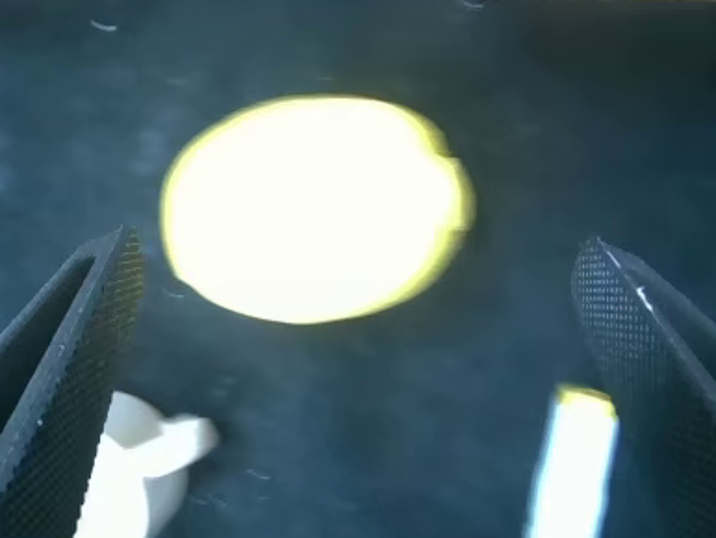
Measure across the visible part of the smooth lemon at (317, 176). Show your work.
Physical size ≈ 5.8 cm
Opposite edges: (317, 95), (317, 323)
Size in pixels = 323 − 95 = 228 px
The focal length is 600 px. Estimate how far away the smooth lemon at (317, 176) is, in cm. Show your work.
Depth = focal length × physical size / size in pixels = 600 × 5.8 / 228 = 15.3 cm
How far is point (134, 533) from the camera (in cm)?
18.5
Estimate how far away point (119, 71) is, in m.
0.206
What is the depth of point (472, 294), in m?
0.193
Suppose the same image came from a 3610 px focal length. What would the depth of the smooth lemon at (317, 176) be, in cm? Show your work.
Depth = focal length × physical size / size in pixels = 3610 × 5.8 / 228 = 91.8 cm
